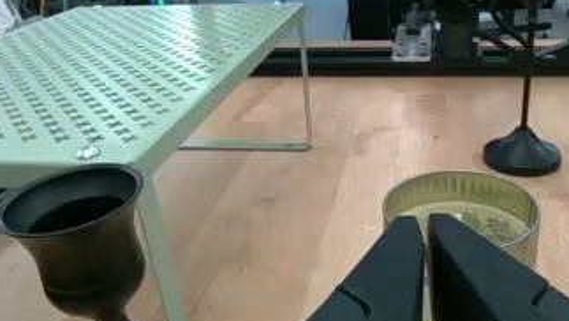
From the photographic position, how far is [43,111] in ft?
0.946

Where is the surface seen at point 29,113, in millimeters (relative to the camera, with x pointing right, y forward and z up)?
(-119, 287, 23)

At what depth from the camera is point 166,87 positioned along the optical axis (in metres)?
0.308

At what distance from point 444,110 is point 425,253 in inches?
21.23

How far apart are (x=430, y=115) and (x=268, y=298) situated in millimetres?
319

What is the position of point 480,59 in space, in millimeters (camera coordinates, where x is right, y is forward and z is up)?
(251, 700, 130)

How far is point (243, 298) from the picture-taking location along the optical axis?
0.365 metres

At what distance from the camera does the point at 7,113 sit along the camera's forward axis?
0.952 ft

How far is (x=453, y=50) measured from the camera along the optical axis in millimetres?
694

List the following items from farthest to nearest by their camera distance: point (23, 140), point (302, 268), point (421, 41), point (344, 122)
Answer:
point (421, 41) > point (344, 122) > point (302, 268) > point (23, 140)

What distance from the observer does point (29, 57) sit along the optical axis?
377mm

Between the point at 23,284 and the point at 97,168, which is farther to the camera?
the point at 23,284

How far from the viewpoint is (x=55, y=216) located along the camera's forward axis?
143 millimetres

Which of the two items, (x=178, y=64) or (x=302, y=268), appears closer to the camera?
(x=178, y=64)

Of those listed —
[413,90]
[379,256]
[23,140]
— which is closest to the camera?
[379,256]

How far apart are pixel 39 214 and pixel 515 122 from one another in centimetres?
51.2

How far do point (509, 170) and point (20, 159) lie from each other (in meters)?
0.373

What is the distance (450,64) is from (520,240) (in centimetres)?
50.3

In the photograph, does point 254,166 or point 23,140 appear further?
point 254,166

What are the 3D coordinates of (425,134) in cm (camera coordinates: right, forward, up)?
(14.1, 55.3, 2.5)

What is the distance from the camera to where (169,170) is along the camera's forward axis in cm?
54.4

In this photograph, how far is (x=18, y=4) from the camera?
4462mm

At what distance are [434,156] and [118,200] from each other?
0.410 metres
